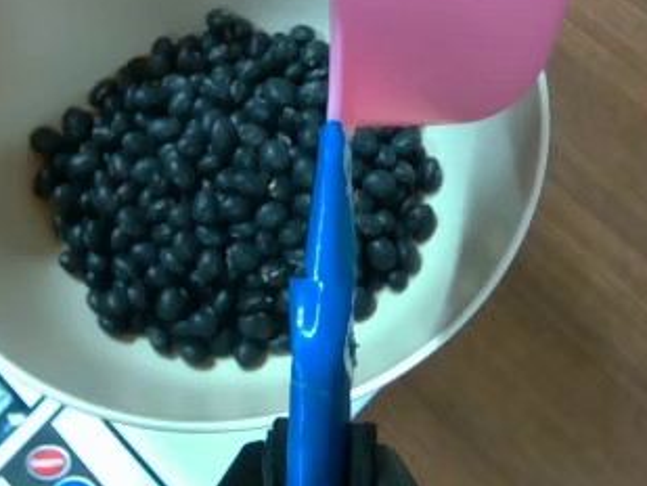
Camera distance of the spot at (541, 457)? A rough figure will do. Answer: 24 cm
Where along the depth axis is the spot at (101, 484), counting from the camera? A rough figure will do. Answer: 22 cm
Length of the straight line joining the spot at (210, 323) and the spot at (101, 484)? A rough figure will do. Answer: 7 cm
What's the straight distance from the spot at (361, 229) over to the spot at (222, 145)? A rough figure will do. Answer: 5 cm
Say the depth of the spot at (361, 229). A rough figure will do. Answer: 21 cm
